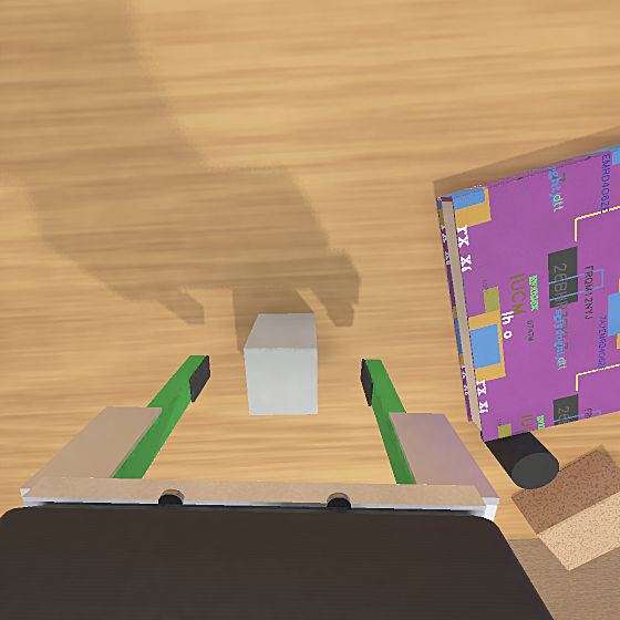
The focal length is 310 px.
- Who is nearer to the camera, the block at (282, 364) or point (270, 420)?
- The block at (282, 364) is closest.
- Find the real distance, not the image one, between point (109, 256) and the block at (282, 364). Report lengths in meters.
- Around 0.110 meters.
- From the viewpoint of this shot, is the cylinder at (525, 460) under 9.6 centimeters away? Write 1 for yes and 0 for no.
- 0
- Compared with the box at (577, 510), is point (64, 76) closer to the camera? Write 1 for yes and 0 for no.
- 1
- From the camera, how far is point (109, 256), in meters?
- Maybe 0.162 meters.
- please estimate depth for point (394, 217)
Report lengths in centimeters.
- That's 15.7 centimeters.
